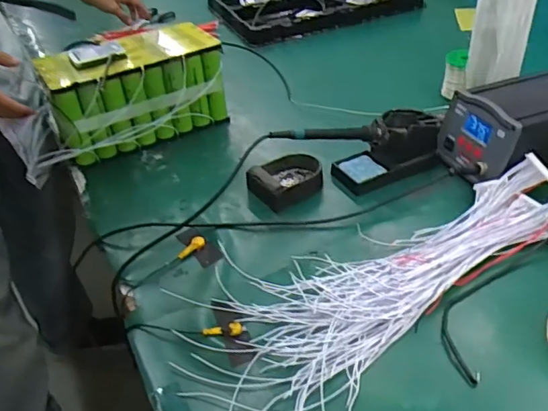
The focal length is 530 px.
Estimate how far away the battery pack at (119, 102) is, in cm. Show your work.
Endpoints: (52, 112), (221, 66)
Physical span ≈ 30.5 cm
Span in the image = √((221 - 52)² + (112 - 66)²) = 175 px
Depth = focal length × physical span / span in the image = 530 × 30.5 / 175 = 92.4 cm
